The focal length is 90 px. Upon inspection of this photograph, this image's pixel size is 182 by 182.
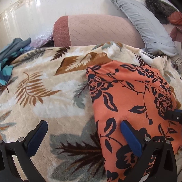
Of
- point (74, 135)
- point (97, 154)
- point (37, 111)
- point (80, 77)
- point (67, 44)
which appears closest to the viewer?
point (97, 154)

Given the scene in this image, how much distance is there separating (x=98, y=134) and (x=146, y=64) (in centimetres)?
30.7

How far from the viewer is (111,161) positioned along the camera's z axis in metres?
0.077

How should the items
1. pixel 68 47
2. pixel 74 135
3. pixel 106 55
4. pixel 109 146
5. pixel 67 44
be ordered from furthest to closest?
pixel 67 44, pixel 68 47, pixel 106 55, pixel 74 135, pixel 109 146

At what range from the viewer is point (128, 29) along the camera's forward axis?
0.379 metres

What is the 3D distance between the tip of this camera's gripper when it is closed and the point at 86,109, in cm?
4.6

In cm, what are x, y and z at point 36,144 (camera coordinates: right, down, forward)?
(-5.6, 5.5, 6.2)

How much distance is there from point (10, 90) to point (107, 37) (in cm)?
51.2

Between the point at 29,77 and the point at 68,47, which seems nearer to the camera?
the point at 29,77

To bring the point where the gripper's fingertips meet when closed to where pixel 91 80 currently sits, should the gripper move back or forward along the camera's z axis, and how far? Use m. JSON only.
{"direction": "forward", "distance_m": 0.051}

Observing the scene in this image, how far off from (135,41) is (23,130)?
65.2cm

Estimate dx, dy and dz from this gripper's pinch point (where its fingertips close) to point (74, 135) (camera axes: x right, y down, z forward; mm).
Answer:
(-17, 38, 9)

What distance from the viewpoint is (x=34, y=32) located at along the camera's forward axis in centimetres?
50.2

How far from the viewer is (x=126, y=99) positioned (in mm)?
124

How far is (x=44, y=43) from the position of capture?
15.68 inches

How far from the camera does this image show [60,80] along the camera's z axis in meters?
0.229

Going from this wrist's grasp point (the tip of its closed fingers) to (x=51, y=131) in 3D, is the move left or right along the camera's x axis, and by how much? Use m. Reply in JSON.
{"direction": "left", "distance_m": 0.061}

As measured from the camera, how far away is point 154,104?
0.403 ft

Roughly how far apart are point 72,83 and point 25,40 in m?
0.540

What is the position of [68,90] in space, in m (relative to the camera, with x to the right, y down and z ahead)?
(-0.054, -0.001, 0.205)

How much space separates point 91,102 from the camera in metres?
0.185

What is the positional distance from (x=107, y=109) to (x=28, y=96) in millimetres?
200

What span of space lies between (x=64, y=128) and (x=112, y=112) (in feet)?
0.302

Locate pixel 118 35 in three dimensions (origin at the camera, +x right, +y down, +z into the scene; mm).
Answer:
(161, -317, 397)

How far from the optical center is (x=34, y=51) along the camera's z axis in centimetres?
30.1

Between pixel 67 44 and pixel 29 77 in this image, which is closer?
pixel 29 77

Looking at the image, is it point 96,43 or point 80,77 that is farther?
point 96,43
